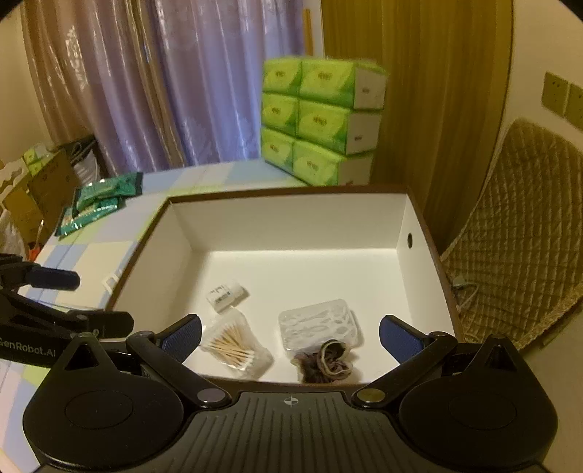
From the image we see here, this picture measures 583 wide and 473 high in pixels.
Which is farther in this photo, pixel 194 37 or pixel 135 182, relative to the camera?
pixel 194 37

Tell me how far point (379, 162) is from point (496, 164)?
32.3cm

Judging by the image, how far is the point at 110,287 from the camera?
37.6 cm

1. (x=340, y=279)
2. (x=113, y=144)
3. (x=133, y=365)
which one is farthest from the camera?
(x=113, y=144)

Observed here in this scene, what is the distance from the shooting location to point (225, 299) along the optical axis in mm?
350

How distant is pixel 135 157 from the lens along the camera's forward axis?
1449mm

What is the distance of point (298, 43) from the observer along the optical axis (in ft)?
3.449

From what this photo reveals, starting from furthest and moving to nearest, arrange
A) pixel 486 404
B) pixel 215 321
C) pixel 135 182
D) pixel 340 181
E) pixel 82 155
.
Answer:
pixel 82 155
pixel 135 182
pixel 340 181
pixel 215 321
pixel 486 404

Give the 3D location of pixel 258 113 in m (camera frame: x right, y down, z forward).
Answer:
(-0.173, -0.750, 1.333)

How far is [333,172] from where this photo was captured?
0.463 m

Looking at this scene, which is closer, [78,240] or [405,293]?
[405,293]

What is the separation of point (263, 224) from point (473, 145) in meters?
0.639

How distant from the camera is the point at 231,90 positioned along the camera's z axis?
123.7 cm

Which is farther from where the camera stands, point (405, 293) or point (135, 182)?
point (135, 182)

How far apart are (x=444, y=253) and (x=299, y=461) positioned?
35.83 inches

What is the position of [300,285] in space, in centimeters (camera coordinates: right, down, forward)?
(1.5, 4.6, 38.0)

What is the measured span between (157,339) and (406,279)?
1.098 ft

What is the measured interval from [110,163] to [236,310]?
171.0 centimetres

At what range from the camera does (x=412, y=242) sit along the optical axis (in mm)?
325

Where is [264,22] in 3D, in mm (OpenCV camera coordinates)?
(-122, -1098, 954)

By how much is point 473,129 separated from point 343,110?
1.476 feet

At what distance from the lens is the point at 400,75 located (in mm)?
487

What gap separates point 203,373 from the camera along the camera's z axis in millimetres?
298
